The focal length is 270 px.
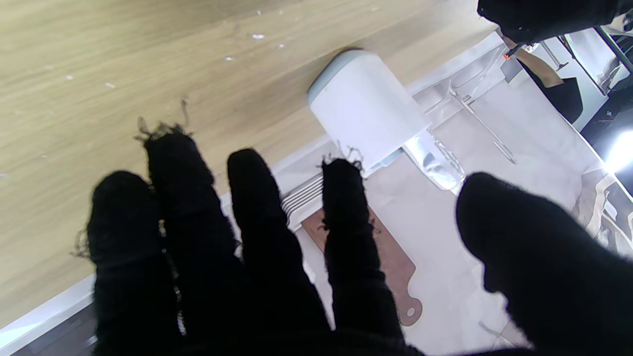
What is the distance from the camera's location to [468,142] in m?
0.788

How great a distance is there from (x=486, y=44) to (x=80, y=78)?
3.632 feet

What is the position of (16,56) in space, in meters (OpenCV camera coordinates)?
(-0.114, -0.049, 0.103)

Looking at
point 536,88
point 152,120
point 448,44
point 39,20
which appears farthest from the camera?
point 536,88

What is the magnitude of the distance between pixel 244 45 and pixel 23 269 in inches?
11.87

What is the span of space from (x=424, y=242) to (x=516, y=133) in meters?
0.503

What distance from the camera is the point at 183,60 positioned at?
0.158 metres

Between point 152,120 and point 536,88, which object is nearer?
point 152,120

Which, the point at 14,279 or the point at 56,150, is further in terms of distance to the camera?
the point at 14,279

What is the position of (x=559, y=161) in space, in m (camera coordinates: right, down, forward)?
(0.797, -0.063, 0.848)

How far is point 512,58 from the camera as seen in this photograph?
95.6 centimetres

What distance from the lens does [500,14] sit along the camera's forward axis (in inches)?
12.34

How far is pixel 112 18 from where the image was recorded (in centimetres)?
11.4

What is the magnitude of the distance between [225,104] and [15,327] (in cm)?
52.6

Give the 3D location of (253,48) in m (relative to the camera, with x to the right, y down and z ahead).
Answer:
(-0.039, -0.093, 0.188)

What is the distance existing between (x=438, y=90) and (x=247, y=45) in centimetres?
77.1

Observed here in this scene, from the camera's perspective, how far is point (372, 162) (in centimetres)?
29.2

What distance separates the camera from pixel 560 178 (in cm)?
82.5

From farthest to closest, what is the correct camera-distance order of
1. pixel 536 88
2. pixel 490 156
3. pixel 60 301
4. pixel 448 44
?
pixel 536 88 → pixel 490 156 → pixel 448 44 → pixel 60 301

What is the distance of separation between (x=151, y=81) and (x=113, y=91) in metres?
0.020

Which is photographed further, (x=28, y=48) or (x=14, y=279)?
(x=14, y=279)

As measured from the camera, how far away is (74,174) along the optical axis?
0.605ft

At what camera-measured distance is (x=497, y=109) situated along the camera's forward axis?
864 millimetres
